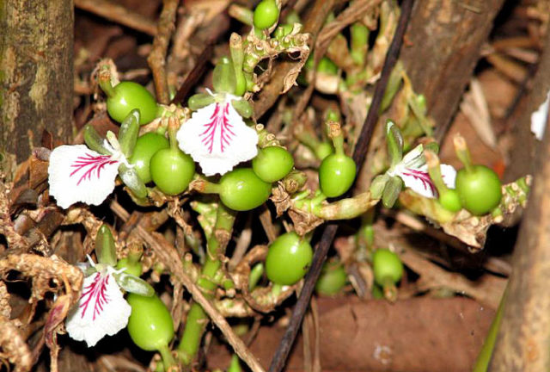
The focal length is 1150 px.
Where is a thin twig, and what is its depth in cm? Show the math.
Position in the image: (194, 74)
Edge pixels: (176, 103), (211, 40)
Span in pixels = sqrt((211 - 176)**2 + (103 - 40)**2) = 72 px
Physical span ~ 1.8 cm
Depth = focal length * physical span / span in pixels = 1150 * 1.8 / 72 = 28.8 cm
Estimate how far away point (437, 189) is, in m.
0.262
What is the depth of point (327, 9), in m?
0.301
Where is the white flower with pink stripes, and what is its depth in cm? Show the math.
Position in the image: (99, 307)
Edge pixels: (88, 346), (112, 266)
Span in pixels = sqrt((112 - 88)**2 + (346 - 266)**2) = 84 px
Physical span ~ 1.9 cm
Depth = focal length * physical span / span in pixels = 1150 * 1.9 / 84 = 26.0 cm
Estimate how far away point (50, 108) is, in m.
0.273
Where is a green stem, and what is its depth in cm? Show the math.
Position in the image: (207, 283)
Edge pixels: (185, 362), (226, 207)
Span in pixels = sqrt((226 - 185)**2 + (362 - 207)**2) = 160 px
Physical span ~ 3.9 cm
Depth = focal length * physical span / span in pixels = 1150 * 3.9 / 160 = 28.0 cm
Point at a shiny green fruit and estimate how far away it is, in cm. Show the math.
Position in the image: (149, 322)
Edge pixels: (138, 294), (159, 348)
Span in pixels = sqrt((159 - 138)**2 + (348 - 294)**2) = 58 px
Physical span ~ 1.3 cm
Depth = focal length * physical span / span in pixels = 1150 * 1.3 / 58 = 25.8 cm
